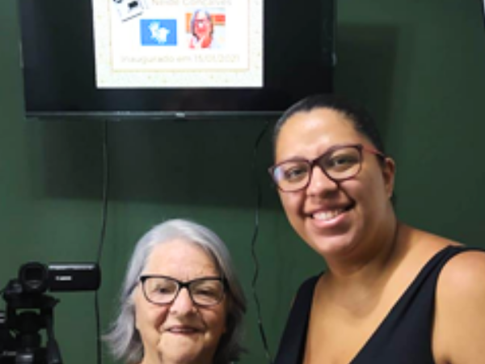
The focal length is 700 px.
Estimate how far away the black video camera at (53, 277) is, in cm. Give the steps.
Edges: (17, 277), (100, 277)
True size ≈ 16.5 cm
Size in pixels = 100 − 17 = 83 px
Distance from the camera = focal length × true size ÷ size in pixels = 700 × 16.5 ÷ 83 = 139.2 cm
